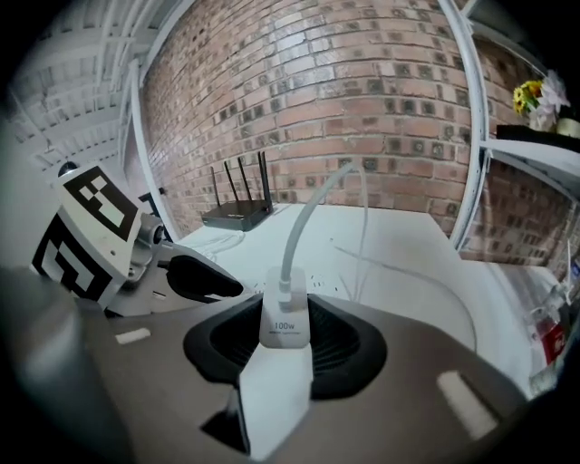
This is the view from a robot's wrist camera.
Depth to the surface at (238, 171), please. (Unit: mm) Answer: 620
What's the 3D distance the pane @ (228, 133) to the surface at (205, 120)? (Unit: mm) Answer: Not in this picture.
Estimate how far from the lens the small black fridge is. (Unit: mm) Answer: Not visible.
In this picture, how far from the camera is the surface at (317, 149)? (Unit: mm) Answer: 422
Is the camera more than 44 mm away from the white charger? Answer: Yes.
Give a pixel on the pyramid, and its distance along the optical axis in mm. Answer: No pyramid in this image.
